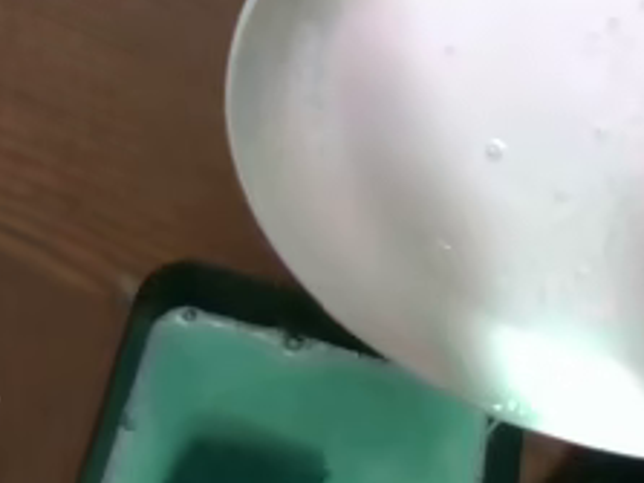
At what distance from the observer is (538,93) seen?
18.2cm

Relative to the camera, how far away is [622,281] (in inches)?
8.42

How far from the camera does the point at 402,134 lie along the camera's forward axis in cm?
19.8

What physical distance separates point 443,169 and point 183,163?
0.34m

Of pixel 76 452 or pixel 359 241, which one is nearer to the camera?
pixel 359 241

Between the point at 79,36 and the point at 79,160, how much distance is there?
0.266ft

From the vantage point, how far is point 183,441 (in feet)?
1.43

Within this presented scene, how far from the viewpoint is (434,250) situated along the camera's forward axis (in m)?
0.22

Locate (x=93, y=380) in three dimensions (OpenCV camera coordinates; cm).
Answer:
(-10.1, 6.4, 45.2)

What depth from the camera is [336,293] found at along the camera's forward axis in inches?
8.90

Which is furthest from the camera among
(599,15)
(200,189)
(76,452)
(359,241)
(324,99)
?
(200,189)

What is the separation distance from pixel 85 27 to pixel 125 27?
21mm

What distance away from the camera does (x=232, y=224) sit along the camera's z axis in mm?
511

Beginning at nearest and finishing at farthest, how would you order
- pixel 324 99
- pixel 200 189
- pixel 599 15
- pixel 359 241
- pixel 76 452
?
pixel 599 15, pixel 324 99, pixel 359 241, pixel 76 452, pixel 200 189

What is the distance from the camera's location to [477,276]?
226 millimetres

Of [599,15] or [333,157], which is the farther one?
[333,157]

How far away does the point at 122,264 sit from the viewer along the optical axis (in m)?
0.49

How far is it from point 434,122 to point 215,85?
1.238 ft

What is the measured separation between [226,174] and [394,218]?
1.046 ft

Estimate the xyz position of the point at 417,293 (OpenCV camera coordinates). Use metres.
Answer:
(0.024, 0.013, 0.231)

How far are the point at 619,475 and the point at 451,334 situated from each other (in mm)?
284

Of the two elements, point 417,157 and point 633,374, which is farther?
point 633,374

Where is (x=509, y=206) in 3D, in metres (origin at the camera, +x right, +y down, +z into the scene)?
(0.042, -0.008, 0.207)
